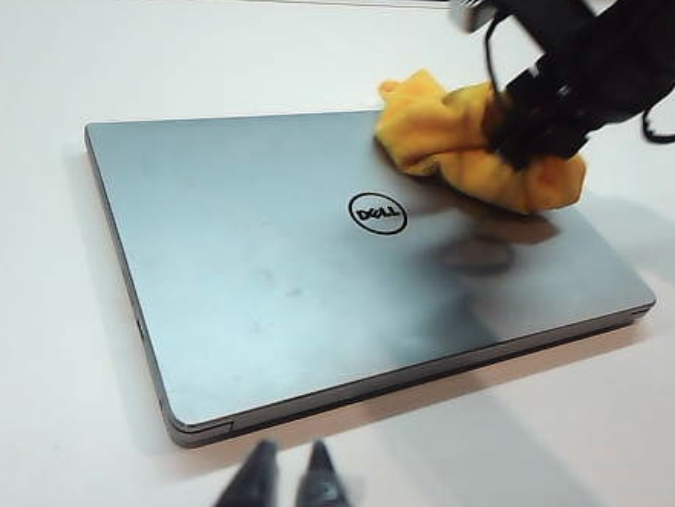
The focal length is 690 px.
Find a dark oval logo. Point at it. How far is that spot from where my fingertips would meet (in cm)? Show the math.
Where the fingertips would meet: at (292, 468), depth ≈ 9.5 cm
Dark oval logo: at (375, 212), depth ≈ 45.4 cm
Forward = object depth − fingertip depth = 45.4 − 9.5 = 35.9 cm
Right of the fingertips ≈ 1.9 cm
Down from the fingertips ≈ -2.4 cm
Total distance = √(forward² + right² + down²) = √(35.9² + 1.9² + (-2.4)²) = 36.0 cm
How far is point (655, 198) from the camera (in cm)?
60.1
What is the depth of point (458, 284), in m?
0.424
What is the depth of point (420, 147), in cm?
48.1
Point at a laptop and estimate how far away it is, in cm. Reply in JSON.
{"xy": [308, 279], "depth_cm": 39.3}
